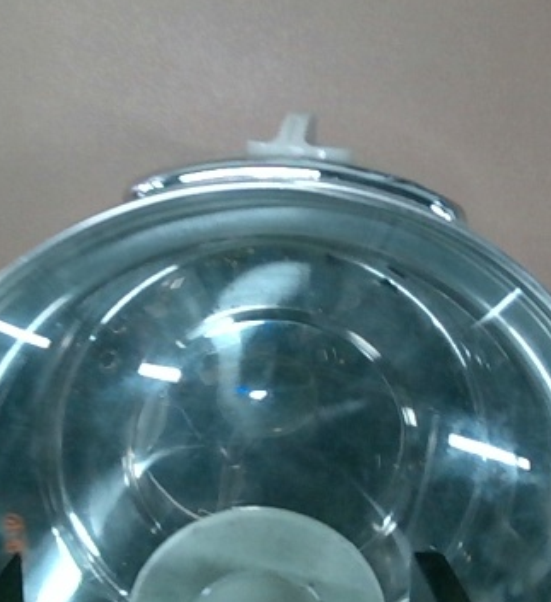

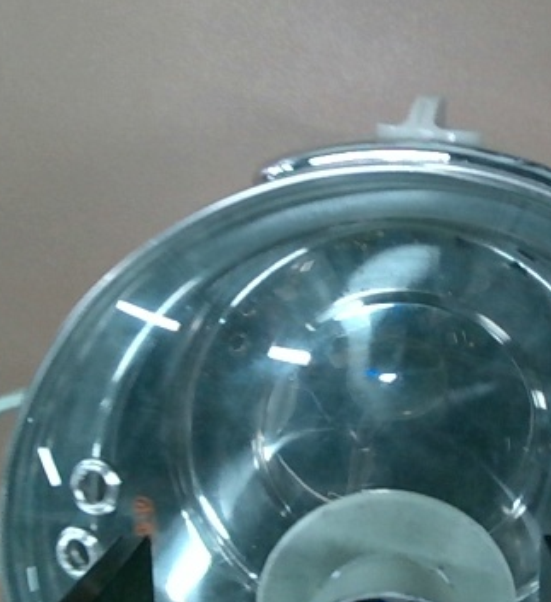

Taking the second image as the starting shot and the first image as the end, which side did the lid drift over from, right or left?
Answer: right
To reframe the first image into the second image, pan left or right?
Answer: left
